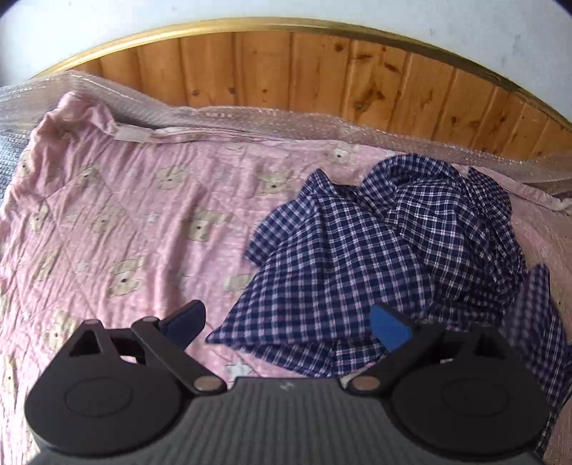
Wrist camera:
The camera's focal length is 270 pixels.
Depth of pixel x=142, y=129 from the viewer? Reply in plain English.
0.380m or so.
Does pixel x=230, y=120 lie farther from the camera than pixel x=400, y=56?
yes
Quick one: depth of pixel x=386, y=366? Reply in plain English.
I'd estimate 0.067m.
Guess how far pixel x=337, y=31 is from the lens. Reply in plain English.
Pixel x=337, y=31 sits about 0.288m away.
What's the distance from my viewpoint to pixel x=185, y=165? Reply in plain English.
Close to 0.370m.
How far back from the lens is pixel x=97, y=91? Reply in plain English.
That's 0.315m.
